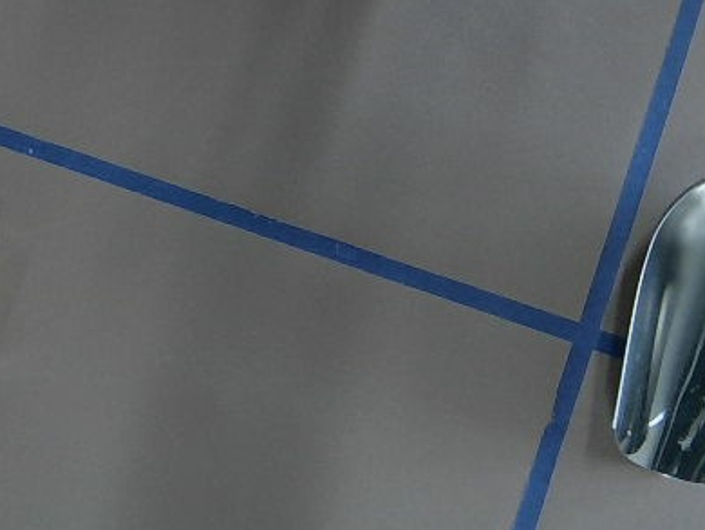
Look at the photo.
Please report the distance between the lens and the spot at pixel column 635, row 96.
~412 millimetres

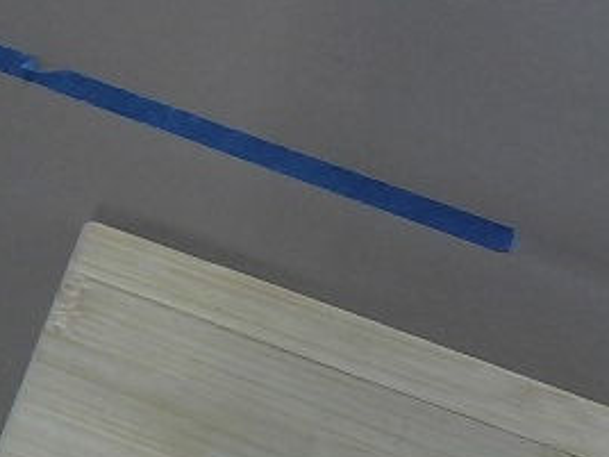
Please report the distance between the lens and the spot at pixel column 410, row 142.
~387 millimetres

